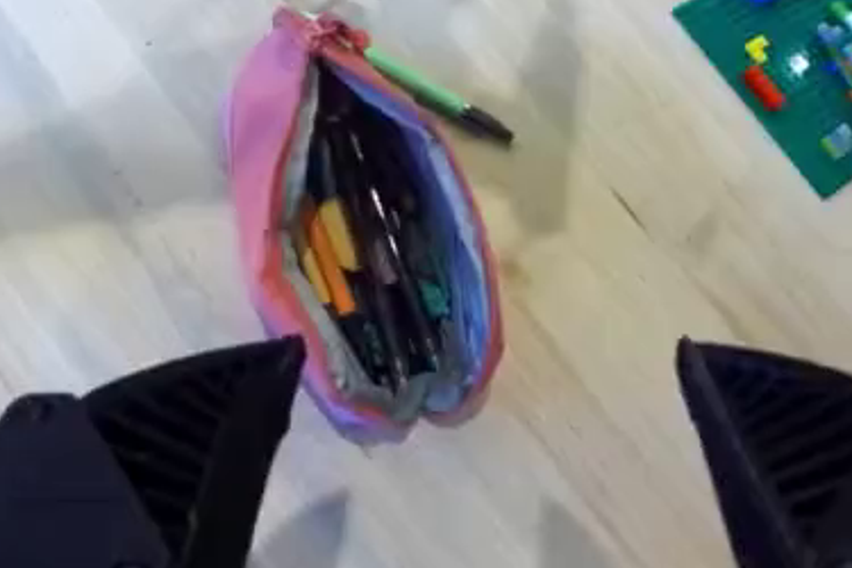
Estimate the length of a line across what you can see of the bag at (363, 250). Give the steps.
Real size ≈ 21.0 cm
Edges: (287, 10), (417, 417)
Size in pixels = √((417 − 287)² + (417 − 10)²) = 427 px
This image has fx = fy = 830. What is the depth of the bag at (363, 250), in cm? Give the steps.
Depth = focal length × real size ÷ size in pixels = 830 × 21.0 ÷ 427 = 40.8 cm
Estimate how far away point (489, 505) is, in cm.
43.3
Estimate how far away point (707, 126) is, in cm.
53.1
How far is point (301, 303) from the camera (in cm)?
37.0
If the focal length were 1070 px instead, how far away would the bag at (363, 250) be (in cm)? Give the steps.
Depth = focal length × real size ÷ size in pixels = 1070 × 21.0 ÷ 427 = 52.6 cm
